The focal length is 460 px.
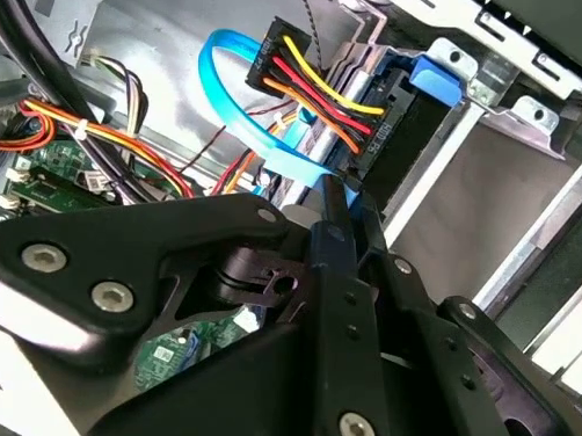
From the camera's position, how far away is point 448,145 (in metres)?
0.16

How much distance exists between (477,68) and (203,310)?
0.374ft

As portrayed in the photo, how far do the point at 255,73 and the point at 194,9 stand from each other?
0.16 meters

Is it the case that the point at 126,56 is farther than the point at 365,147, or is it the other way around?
the point at 126,56

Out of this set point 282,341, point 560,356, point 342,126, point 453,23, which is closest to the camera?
point 282,341

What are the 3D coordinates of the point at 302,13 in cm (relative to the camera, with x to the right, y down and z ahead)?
(0.7, -12.6, 28.7)

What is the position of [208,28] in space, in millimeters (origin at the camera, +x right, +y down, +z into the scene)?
(-51, -117, 290)

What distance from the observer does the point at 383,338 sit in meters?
0.11

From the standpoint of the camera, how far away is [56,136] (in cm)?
29.3

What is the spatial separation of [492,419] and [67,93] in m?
0.21

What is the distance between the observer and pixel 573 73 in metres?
0.14

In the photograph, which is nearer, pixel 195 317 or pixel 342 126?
pixel 195 317

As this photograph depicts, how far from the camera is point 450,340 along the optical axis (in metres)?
0.09

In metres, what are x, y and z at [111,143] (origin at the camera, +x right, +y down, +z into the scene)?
(-0.091, -0.038, 0.239)

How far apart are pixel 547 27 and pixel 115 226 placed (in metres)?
0.13

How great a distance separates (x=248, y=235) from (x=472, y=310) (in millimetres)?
64

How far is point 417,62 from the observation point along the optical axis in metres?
0.15

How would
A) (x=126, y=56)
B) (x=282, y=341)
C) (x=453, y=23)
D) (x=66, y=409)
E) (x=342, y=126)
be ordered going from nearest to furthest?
(x=66, y=409), (x=282, y=341), (x=453, y=23), (x=342, y=126), (x=126, y=56)

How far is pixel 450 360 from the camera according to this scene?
0.09 metres

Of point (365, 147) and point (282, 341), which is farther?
point (365, 147)

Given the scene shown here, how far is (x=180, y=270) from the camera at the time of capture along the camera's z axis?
0.09 m

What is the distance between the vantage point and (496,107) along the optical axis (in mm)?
154

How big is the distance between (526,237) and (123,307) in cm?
14.2
